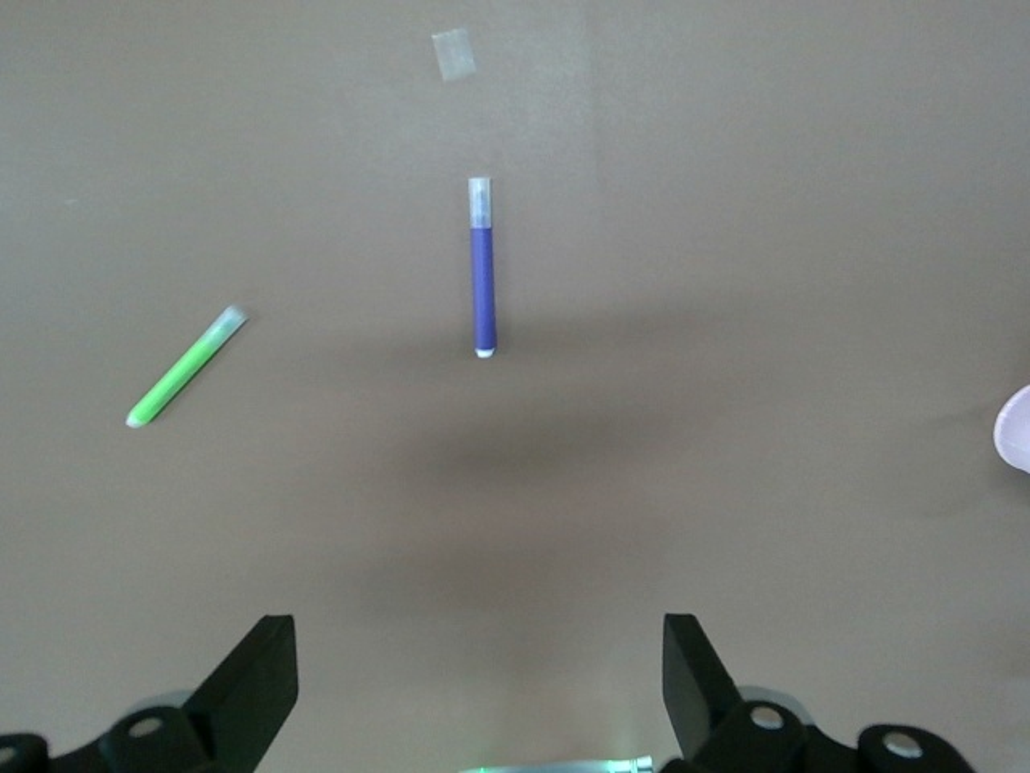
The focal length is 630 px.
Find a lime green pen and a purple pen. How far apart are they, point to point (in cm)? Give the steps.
Lime green pen: pixel (230, 321), depth ≈ 48.1 cm
Purple pen: pixel (480, 226), depth ≈ 45.6 cm
Offset across the image ≈ 20.6 cm
Depth offset = 48.1 - 45.6 = 2.5 cm
Straight-line distance = √(offset across the image² + depth offset²) = √(20.6² + 2.5²) = 20.8 cm
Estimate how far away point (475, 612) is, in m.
0.558
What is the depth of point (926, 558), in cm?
53.8
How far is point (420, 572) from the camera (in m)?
0.547
